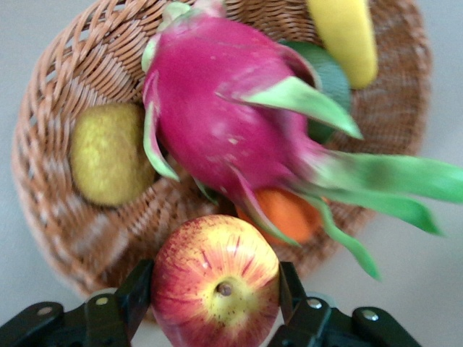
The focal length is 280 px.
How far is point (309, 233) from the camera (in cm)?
21.8
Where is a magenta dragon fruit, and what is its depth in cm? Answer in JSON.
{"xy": [232, 97], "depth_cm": 14.7}
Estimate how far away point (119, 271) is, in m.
0.19
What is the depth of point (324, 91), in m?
0.21
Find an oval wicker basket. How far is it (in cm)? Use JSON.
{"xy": [92, 243], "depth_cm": 18.5}
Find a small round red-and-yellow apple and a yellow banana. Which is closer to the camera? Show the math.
Small round red-and-yellow apple: at (215, 282), depth ≈ 12.6 cm
Yellow banana: at (343, 22), depth ≈ 20.1 cm
Compare the depths: 12.6 < 20.1
Closer: small round red-and-yellow apple
